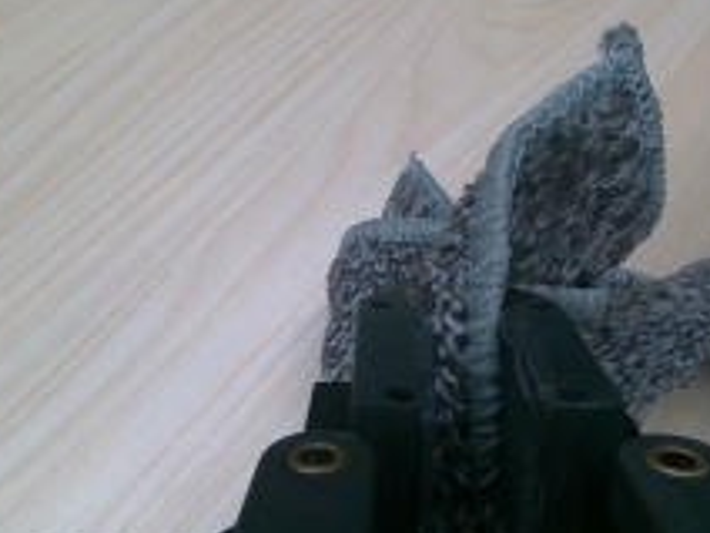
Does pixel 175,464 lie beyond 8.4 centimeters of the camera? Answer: Yep.
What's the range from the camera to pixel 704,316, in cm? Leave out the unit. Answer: 14
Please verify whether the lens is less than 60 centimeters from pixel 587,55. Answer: Yep.
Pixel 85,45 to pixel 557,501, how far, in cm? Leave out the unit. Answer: 27
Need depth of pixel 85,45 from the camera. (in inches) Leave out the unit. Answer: 11
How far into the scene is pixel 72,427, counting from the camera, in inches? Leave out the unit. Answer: 8
